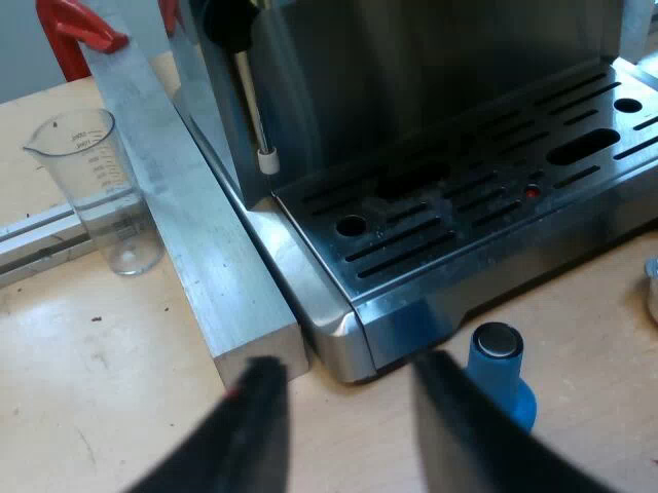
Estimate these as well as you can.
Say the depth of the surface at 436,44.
16.0 inches
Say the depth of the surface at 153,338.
16.6 inches
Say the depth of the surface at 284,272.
14.9 inches
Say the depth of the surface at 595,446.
13.3 inches
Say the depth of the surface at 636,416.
13.6 inches
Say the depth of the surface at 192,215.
16.7 inches
